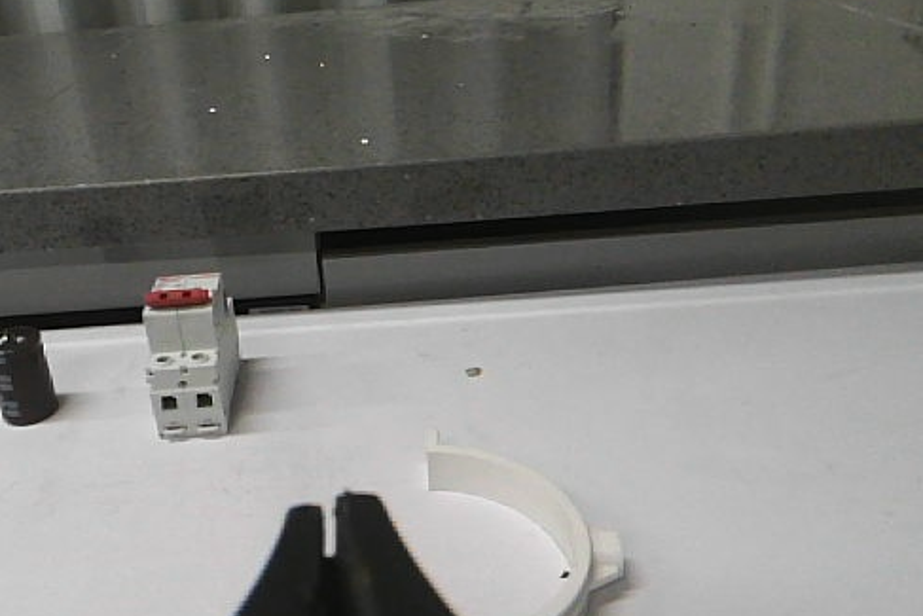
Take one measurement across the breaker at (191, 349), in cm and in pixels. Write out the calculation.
Physical size ~ 8.3 cm
Edges: (187, 274), (197, 435)
Size in pixels = sqrt((197 - 187)**2 + (435 - 274)**2) = 161 px
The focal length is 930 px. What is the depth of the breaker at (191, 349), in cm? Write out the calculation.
Depth = focal length * physical size / size in pixels = 930 * 8.3 / 161 = 47.9 cm
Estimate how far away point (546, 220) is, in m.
0.581
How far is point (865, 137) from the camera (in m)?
0.523
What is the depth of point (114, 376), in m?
0.545
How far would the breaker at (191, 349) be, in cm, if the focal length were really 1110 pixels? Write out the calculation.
Depth = focal length * physical size / size in pixels = 1110 * 8.3 / 161 = 57.2 cm
